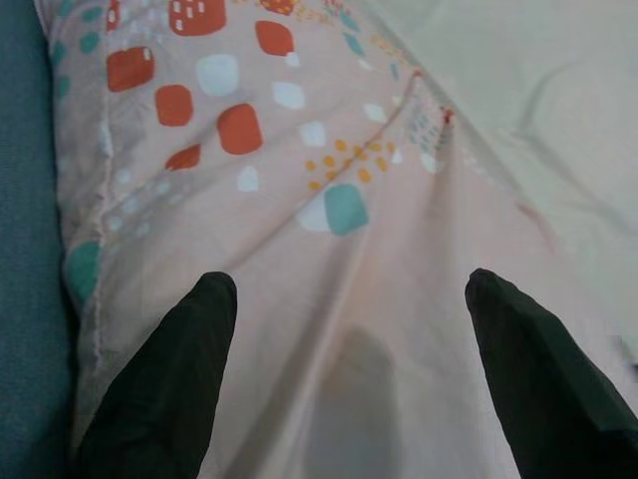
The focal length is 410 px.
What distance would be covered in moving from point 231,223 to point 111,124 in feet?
0.307

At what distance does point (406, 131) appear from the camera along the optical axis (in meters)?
0.257

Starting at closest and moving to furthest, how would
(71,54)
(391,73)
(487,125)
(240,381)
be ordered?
(240,381) → (71,54) → (391,73) → (487,125)

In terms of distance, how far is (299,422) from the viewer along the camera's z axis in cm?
12.8

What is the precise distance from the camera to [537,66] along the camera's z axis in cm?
58.2

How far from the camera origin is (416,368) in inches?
5.78

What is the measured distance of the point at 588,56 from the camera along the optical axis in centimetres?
61.6

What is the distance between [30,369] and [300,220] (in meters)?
0.110

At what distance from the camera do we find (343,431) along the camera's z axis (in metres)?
0.129

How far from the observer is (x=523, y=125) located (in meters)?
0.506

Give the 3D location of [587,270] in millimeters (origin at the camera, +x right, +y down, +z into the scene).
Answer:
(259, 29, 394)

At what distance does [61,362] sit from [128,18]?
18.4 cm

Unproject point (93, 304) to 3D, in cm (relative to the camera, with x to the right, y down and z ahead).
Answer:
(-9.0, 2.5, 16.1)

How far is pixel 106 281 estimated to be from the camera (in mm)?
161

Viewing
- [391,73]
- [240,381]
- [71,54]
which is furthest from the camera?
[391,73]

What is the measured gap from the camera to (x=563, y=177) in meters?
0.463

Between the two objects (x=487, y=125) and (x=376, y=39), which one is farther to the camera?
(x=487, y=125)

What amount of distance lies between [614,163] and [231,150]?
1.615ft

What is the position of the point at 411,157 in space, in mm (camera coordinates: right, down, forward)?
(54, -50, 244)

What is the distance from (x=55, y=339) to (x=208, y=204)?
0.079 m

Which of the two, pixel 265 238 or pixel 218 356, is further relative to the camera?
pixel 265 238

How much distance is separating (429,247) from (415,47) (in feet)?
1.553

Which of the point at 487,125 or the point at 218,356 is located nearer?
the point at 218,356
